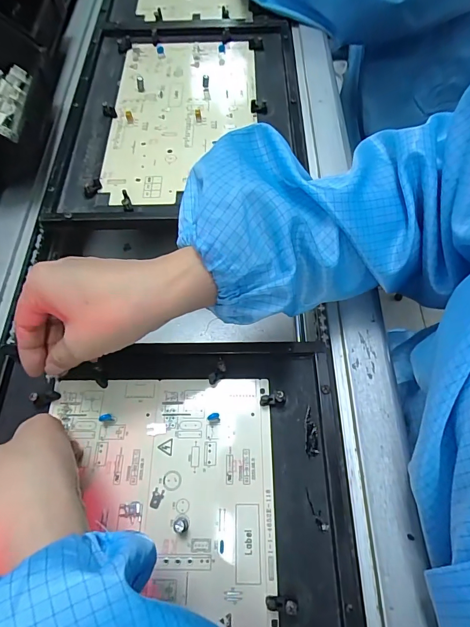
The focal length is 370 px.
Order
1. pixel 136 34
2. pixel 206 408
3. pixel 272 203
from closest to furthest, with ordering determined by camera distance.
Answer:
pixel 272 203 → pixel 206 408 → pixel 136 34

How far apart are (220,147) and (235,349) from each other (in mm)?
153

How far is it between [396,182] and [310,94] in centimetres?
24.9

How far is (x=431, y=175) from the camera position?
0.24 m

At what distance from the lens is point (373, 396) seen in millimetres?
287

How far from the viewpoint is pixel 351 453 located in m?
0.28

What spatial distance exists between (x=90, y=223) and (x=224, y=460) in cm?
25.9

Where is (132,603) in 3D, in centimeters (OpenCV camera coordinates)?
(-3.6, 10.3, 13.2)

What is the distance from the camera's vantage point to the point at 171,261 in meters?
0.23

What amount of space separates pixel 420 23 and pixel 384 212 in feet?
1.39

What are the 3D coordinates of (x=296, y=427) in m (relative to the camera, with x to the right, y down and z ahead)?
(0.047, 0.088, 0.287)

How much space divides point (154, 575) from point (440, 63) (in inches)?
28.59

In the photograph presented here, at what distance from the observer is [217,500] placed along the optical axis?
264 mm

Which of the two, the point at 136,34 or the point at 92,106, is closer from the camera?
the point at 92,106

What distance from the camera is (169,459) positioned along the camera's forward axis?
0.28 meters

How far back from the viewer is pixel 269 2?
504 millimetres

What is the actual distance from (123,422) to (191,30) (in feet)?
1.73

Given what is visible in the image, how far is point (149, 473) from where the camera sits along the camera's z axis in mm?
272

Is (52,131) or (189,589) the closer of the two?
(189,589)

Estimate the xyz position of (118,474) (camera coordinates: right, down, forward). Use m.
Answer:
(-0.085, 0.118, 0.272)

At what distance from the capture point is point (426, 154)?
0.775 ft

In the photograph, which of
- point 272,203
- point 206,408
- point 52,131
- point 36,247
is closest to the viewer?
point 272,203

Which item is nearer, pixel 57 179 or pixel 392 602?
pixel 392 602
